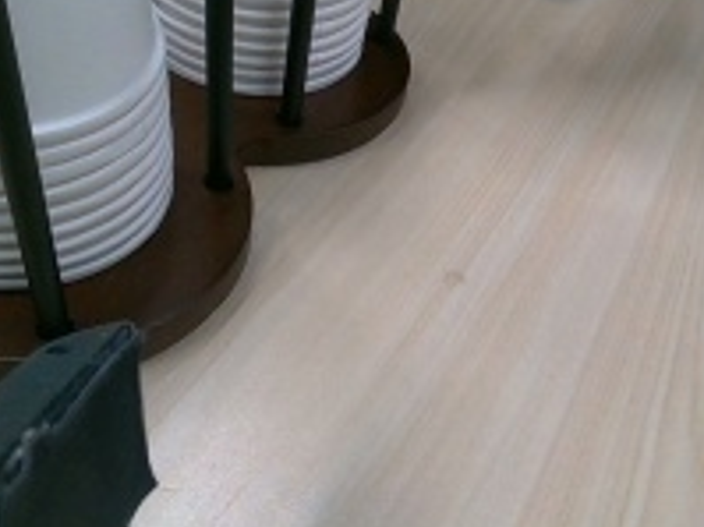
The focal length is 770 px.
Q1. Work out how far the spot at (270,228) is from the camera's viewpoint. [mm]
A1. roughly 224 millimetres

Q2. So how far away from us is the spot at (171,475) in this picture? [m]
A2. roughly 0.165 metres

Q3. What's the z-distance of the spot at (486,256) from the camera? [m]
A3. roughly 0.230 metres

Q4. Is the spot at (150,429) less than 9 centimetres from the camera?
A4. nope

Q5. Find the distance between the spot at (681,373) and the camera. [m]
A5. roughly 0.208 metres

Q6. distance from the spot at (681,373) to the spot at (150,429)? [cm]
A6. roughly 14.1 centimetres

